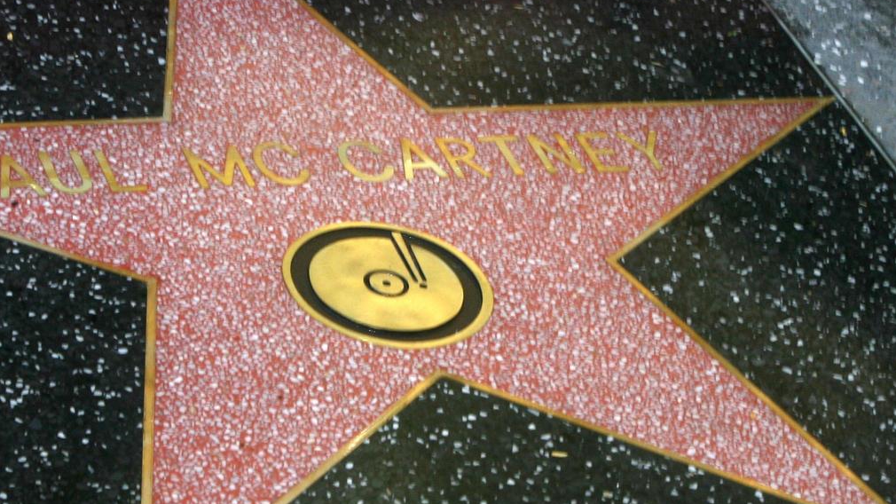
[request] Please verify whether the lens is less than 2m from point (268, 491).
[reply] yes
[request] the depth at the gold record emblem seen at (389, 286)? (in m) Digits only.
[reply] 1.4
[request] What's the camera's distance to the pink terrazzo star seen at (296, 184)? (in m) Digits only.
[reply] 1.5
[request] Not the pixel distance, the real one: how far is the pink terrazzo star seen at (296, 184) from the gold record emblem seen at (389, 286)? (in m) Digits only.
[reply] 0.1
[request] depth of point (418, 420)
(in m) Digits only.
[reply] 1.4
